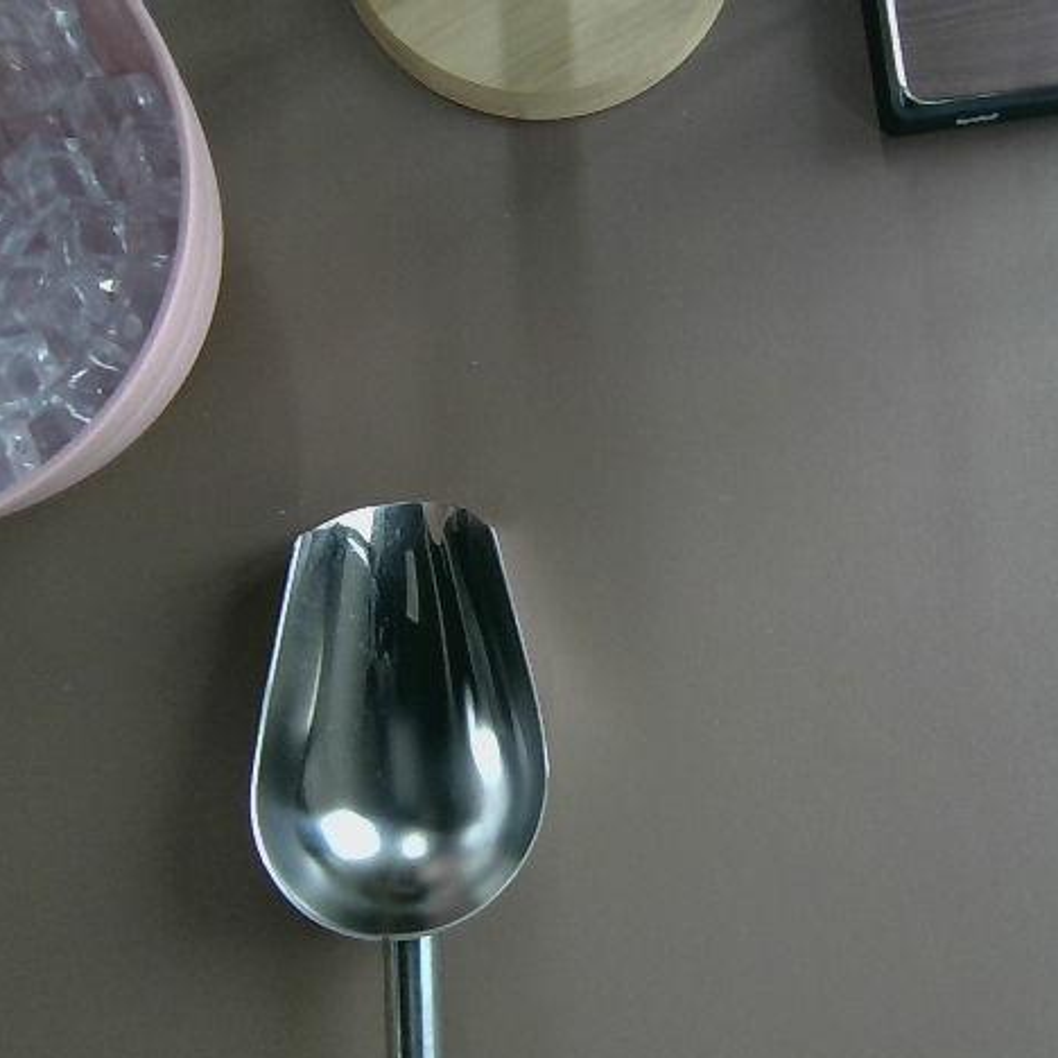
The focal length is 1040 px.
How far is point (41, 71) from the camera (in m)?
0.341
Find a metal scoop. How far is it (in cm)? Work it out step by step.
Pixel: (399, 781)
Endpoints: (253, 770), (541, 813)
Size in the image = √((541 - 253)² + (813 - 770)²) = 291 px
Physical size ≈ 9.8 cm
Distance from the camera = focal length · physical size / size in the image = 1040 · 9.8 / 291 = 35.0 cm
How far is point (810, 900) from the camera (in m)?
0.389
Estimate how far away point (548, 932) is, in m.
0.386
